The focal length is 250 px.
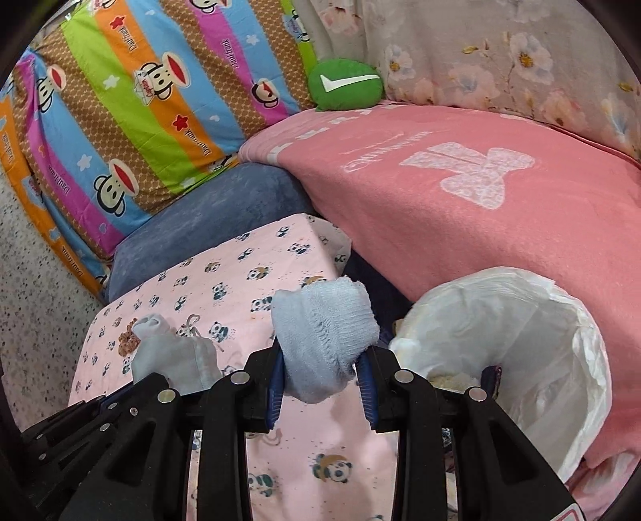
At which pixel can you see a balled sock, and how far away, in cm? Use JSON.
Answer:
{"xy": [325, 333], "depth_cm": 9.3}

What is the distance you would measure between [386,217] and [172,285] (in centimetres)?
43.2

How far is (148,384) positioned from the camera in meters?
0.117

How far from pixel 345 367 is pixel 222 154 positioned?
1083mm

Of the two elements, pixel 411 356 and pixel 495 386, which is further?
pixel 495 386

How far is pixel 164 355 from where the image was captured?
0.460ft

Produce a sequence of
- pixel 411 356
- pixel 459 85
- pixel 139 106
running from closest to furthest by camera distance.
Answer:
pixel 411 356 < pixel 139 106 < pixel 459 85

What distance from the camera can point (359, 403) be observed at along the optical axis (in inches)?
8.10

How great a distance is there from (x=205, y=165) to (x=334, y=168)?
0.684 metres

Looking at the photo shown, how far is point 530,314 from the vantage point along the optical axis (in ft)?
0.741

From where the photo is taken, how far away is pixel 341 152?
54.6 centimetres

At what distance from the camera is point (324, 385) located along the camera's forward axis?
3.63 inches

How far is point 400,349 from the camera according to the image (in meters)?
0.216

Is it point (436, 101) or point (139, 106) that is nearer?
point (139, 106)

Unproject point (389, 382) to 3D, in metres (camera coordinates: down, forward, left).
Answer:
(0.038, 0.076, -0.023)

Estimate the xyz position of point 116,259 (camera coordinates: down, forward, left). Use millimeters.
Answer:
(-37, 691, 767)

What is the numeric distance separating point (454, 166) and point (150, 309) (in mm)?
632

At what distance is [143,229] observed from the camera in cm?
78.5
